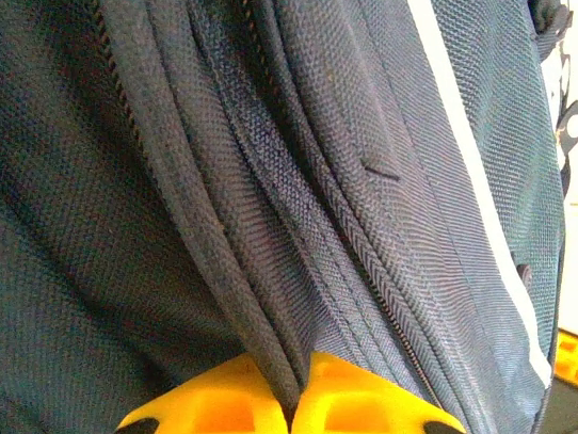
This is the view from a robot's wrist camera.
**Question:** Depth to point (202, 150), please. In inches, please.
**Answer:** Looks like 2.8 inches.

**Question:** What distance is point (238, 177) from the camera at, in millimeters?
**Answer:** About 74 millimeters.

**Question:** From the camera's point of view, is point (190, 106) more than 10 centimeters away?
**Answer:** No.

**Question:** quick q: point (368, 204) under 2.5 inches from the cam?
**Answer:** No.

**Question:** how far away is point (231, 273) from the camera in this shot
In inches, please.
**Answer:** About 2.9 inches from the camera.

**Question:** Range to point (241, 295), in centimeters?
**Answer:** That's 7.3 centimeters.

